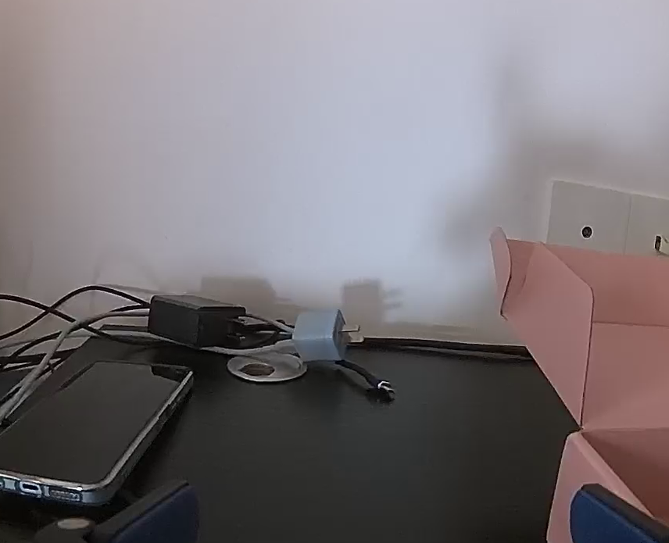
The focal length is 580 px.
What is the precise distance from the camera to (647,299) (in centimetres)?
33.8

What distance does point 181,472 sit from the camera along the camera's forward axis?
0.28 m

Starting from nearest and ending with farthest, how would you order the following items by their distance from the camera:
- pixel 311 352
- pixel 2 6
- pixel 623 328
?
pixel 623 328 → pixel 311 352 → pixel 2 6

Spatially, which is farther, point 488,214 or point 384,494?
point 488,214

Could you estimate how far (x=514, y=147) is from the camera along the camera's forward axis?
1.655 feet

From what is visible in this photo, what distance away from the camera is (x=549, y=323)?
25.3 cm

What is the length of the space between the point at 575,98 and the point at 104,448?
47.7 cm

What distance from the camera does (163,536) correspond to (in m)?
0.11

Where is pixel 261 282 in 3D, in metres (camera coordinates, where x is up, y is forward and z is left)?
(-0.009, 0.523, 0.065)

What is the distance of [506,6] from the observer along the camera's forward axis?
18.92 inches

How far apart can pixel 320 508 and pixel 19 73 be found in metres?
0.48

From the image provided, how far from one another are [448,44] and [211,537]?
437 mm

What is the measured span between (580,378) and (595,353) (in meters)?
0.07

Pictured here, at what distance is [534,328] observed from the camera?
26.6cm

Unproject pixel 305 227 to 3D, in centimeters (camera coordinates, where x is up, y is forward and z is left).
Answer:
(3.9, 51.6, 2.6)

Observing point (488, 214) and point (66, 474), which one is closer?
point (66, 474)

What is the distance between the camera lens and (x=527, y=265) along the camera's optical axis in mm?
286
